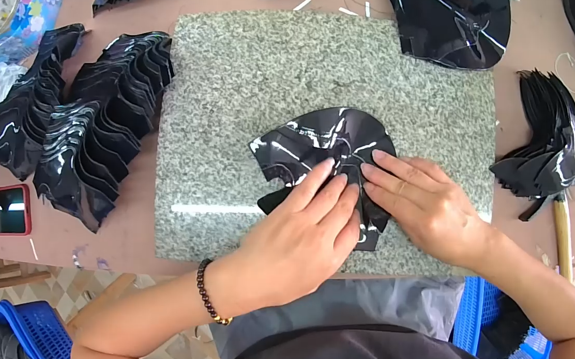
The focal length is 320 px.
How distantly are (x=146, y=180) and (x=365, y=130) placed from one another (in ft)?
0.871

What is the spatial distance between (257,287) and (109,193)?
200 millimetres

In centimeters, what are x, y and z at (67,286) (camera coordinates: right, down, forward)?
(-91.7, 40.1, 102.4)

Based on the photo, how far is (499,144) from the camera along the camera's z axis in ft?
1.142

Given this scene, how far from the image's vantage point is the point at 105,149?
0.313 m

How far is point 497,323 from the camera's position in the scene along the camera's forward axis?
2.316 ft

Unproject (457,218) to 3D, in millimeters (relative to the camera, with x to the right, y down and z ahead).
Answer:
(164, 34, 274)

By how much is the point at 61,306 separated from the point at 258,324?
117.0 centimetres

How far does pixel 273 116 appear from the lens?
13.32 inches

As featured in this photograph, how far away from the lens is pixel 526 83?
0.324 metres

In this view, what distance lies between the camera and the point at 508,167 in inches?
12.44

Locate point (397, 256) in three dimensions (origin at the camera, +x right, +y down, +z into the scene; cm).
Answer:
(12.2, 8.4, 33.0)

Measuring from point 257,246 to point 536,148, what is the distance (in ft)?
1.151

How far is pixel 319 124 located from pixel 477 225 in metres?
0.190

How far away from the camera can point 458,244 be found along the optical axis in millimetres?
272

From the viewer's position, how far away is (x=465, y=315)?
0.684 metres

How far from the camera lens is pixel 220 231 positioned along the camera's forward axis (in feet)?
1.115

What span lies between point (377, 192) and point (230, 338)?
289 millimetres
